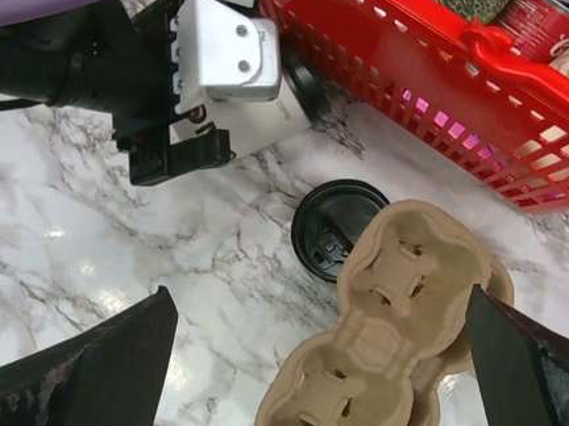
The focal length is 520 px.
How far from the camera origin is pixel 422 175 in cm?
48.1

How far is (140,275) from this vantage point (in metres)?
0.49

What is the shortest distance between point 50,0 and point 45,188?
33.8 centimetres

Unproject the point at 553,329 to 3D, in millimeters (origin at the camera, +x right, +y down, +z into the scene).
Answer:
(244, 106, 441)

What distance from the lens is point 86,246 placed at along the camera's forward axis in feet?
1.64

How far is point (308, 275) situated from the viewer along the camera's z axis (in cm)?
47.3

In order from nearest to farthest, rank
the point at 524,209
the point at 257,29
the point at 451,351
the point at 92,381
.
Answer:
the point at 92,381
the point at 257,29
the point at 451,351
the point at 524,209

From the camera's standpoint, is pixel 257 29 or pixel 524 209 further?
pixel 524 209

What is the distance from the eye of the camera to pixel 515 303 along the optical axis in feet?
1.47

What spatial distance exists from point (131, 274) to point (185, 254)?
0.172 ft

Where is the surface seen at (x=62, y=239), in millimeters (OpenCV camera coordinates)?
(-205, 26, 502)

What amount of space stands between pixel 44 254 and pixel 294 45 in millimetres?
301

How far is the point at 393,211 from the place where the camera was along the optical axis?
0.36 metres

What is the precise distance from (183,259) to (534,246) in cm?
32.5

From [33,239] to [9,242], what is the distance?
2.2cm

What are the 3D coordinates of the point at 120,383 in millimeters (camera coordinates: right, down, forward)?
(-36, 37, 115)

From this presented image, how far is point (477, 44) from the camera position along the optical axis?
0.24 m

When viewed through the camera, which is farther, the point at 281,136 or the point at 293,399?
the point at 281,136

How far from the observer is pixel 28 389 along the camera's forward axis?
86mm

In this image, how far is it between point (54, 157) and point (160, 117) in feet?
0.74

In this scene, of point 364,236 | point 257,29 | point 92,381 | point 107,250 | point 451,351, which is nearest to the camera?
point 92,381

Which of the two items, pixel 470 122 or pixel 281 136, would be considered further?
pixel 281 136

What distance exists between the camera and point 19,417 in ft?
0.27
